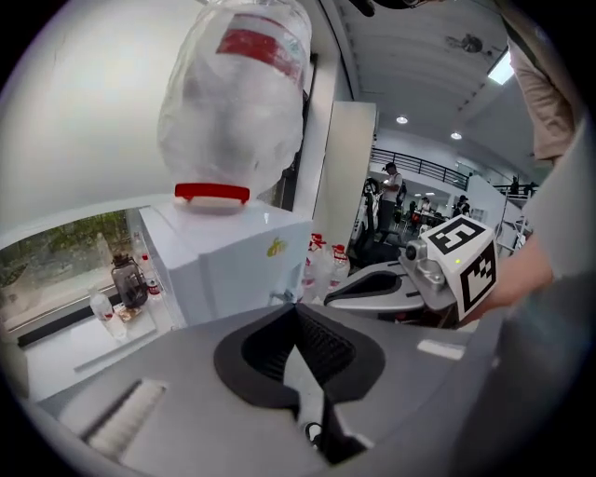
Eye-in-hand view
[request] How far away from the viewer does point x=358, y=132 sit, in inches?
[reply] approximately 40.6 inches
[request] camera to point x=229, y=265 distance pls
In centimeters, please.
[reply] approximately 13.9 centimeters
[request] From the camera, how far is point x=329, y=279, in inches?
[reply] approximately 43.0 inches
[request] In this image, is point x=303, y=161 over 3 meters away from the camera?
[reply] no
